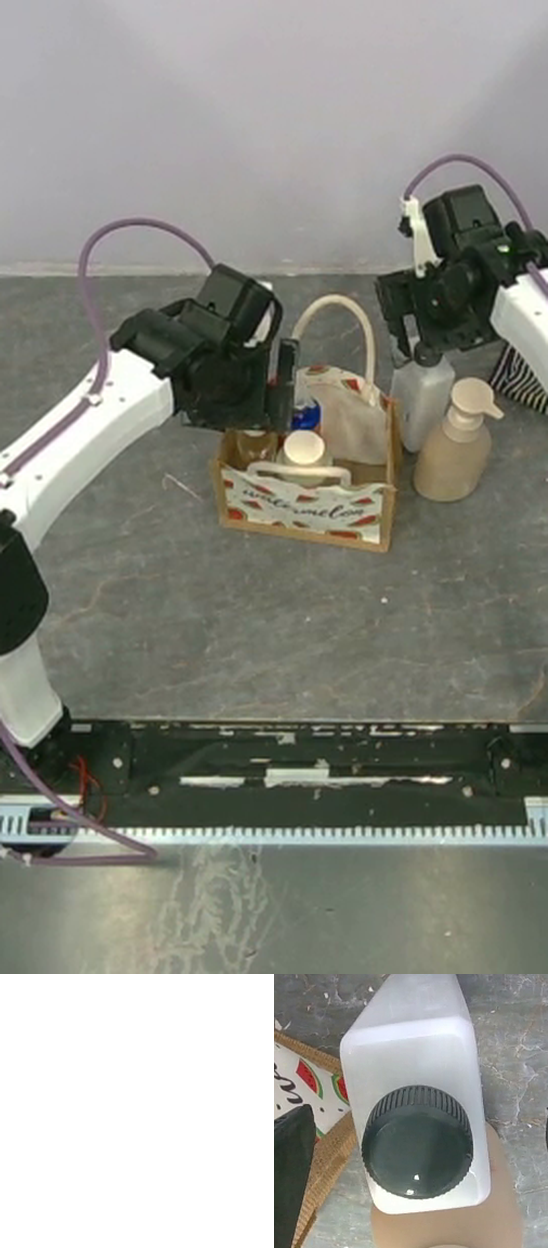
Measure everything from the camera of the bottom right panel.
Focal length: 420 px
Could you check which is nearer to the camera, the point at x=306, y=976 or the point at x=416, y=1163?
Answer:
The point at x=416, y=1163.
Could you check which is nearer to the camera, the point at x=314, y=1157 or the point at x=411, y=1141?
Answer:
The point at x=411, y=1141.
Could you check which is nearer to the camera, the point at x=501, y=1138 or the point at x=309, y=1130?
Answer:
The point at x=309, y=1130.
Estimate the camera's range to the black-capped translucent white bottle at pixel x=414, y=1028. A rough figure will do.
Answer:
5 inches.
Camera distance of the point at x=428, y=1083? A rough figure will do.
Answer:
5 inches.
